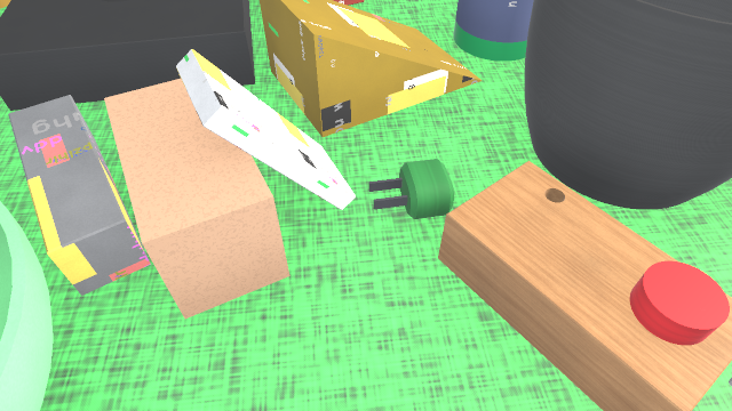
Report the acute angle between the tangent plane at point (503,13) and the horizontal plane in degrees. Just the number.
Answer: 90
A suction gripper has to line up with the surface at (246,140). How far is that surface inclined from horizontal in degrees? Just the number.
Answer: 90
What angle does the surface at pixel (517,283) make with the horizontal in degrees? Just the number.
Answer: 89
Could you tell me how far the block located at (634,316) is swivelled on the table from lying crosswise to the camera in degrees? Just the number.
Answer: 52
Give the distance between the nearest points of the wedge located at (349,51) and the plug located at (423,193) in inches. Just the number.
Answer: 2.3
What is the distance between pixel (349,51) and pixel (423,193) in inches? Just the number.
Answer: 3.6
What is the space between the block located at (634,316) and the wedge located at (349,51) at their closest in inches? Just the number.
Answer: 4.0
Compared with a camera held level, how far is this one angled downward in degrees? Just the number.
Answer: 48
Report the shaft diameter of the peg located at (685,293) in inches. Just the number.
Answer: 1.1
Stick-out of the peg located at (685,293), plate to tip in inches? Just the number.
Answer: 0.5
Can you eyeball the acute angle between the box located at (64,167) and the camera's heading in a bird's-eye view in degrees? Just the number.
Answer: 34
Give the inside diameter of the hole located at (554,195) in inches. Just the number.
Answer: 0.4
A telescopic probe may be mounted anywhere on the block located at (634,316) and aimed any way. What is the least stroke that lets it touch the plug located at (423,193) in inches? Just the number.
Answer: 0.5
